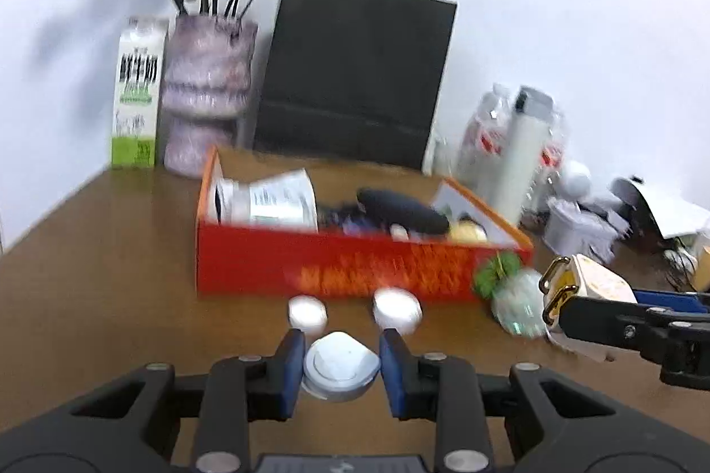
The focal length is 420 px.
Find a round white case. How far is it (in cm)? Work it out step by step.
Pixel: (339, 366)
Endpoints: (319, 399), (356, 340)
Apparent size = √((356 - 319)² + (399 - 340)²) = 70 px
Real size ≈ 2.4 cm
Depth = focal length · real size / apparent size = 420 · 2.4 / 70 = 14.4 cm
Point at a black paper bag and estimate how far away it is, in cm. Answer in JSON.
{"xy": [356, 77], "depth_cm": 57.1}
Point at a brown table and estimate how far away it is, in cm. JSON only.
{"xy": [93, 287], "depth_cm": 31.7}
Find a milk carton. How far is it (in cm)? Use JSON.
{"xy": [136, 105], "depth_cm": 55.8}
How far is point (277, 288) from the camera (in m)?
0.352
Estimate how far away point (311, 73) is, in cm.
56.3
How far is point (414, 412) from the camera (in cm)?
9.6
